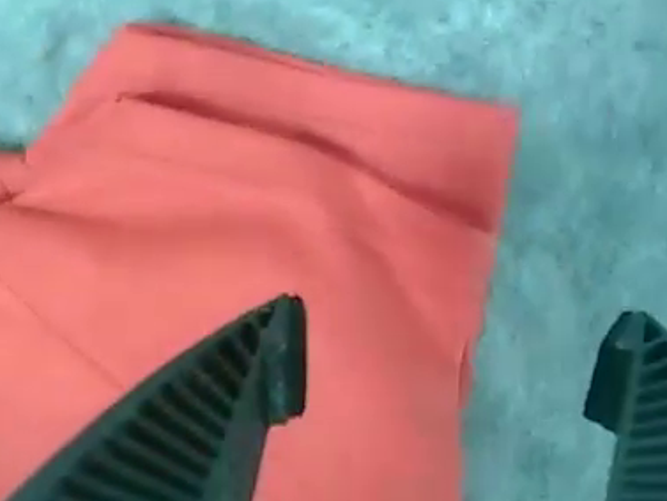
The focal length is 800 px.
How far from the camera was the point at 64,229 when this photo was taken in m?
0.193

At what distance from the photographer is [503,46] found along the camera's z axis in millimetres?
198

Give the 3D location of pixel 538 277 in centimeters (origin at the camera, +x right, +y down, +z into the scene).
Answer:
(5.4, 0.7, 21.0)

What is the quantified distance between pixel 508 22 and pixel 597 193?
0.167 feet

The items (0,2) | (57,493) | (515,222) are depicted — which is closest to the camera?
(57,493)

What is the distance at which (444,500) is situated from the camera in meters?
0.218

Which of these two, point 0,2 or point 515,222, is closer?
point 0,2

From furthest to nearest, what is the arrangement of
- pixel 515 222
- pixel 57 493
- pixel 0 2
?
1. pixel 515 222
2. pixel 0 2
3. pixel 57 493

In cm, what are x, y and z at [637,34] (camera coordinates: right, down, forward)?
(7.9, -5.6, 20.2)

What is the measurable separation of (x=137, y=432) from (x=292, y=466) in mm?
119

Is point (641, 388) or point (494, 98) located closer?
point (641, 388)

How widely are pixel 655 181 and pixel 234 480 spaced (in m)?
0.153

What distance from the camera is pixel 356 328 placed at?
207 millimetres

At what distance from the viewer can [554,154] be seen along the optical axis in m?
0.205

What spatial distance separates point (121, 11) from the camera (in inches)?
7.33

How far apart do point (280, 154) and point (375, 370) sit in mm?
61

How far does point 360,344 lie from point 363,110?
0.197ft

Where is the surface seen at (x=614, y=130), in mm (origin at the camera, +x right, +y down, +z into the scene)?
(74, -32, 206)

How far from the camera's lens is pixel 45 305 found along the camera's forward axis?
196 mm

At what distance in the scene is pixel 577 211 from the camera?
208mm

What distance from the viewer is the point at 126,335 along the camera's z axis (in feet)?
0.655

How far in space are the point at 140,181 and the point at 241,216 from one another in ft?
0.083

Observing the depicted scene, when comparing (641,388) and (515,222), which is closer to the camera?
(641,388)
